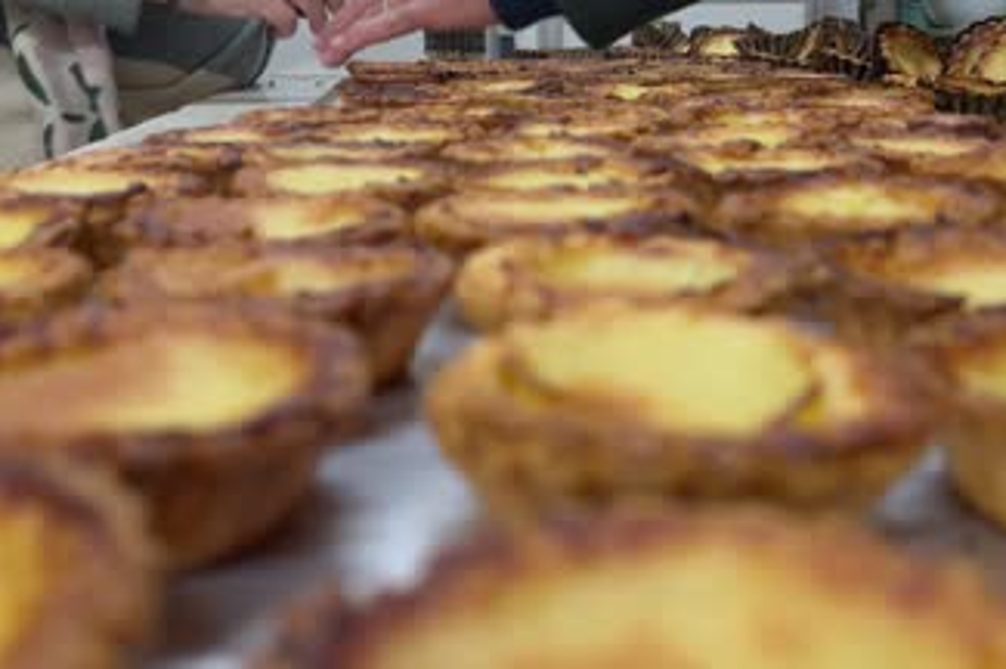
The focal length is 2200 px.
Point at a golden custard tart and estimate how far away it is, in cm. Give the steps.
Location: (676, 410)
Opposite edges: (428, 410), (923, 416)
Size in pixels = √((923 − 428)² + (416 − 410)²) = 495 px
Actual size ≈ 8.0 cm
Depth = focal length × actual size ÷ size in pixels = 2200 × 8.0 ÷ 495 = 35.6 cm
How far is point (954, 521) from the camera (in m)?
0.368
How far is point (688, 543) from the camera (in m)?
0.327
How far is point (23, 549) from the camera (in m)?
0.329
